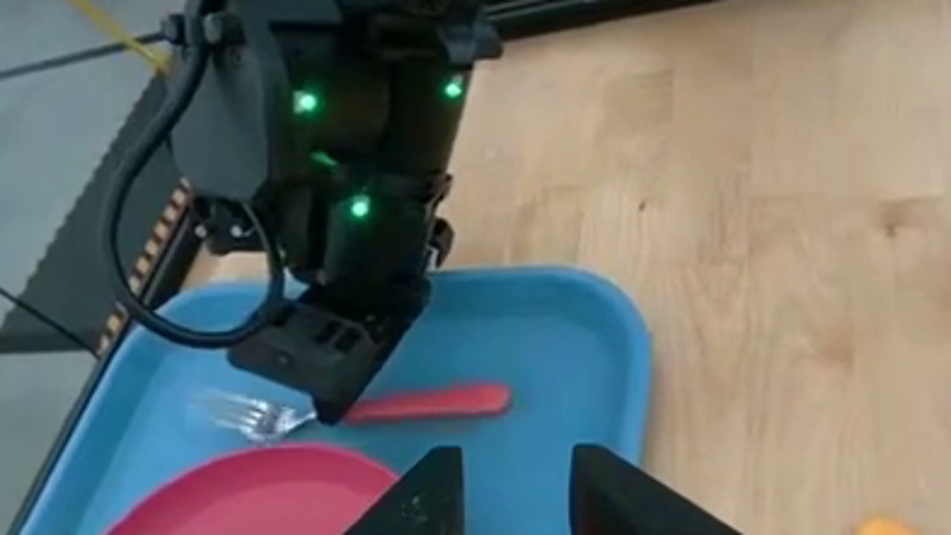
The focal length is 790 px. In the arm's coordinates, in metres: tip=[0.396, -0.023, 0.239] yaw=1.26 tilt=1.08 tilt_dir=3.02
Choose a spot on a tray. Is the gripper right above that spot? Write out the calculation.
Tray: at (393, 434)
Spot straight below the gripper: below the picture
Offset right in the picture: about -0.126 m
Offset up in the picture: about 0.183 m
Picture right, in the arm's axes = (cos(yaw), sin(yaw)) = (cos(1.26), sin(1.26)) = (0.306, 0.952)
Picture up, in the arm's axes = (-sin(yaw), cos(yaw)) = (-0.952, 0.306)
Move = offset right * picture right + offset up * picture up = -0.126 * (0.306, 0.952) + 0.183 * (-0.952, 0.306) = (-0.213, -0.064) m
Target = tip + move = (0.396, -0.023) + (-0.213, -0.064) = (0.183, -0.087) m
Distance to move = sqrt((-0.213)^2 + (-0.064)^2) = 0.222 m
Lined up (within 0.02 m)? 0.222 >= 0.02, so no
